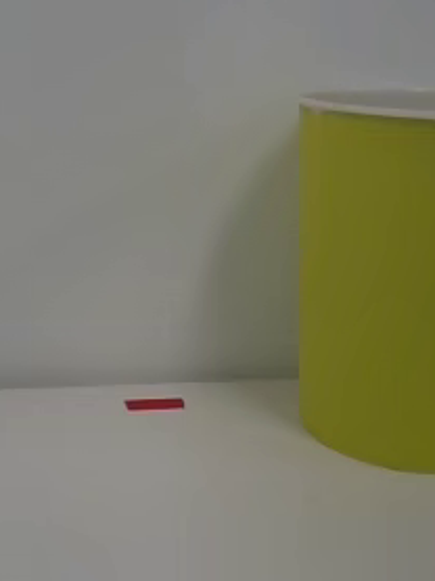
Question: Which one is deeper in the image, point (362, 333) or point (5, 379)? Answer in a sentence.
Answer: Comparing how far point (5, 379) and point (362, 333) are from the camera, the farther is point (5, 379).

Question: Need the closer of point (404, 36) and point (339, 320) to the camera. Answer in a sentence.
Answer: In the depth comparison of point (404, 36) and point (339, 320), the closer one is point (339, 320).

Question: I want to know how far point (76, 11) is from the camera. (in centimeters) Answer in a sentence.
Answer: Point (76, 11) sits 58.3 cm from the camera.

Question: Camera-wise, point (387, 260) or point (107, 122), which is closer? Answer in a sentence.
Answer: The nearer to the camera, of point (387, 260) and point (107, 122), is point (387, 260).

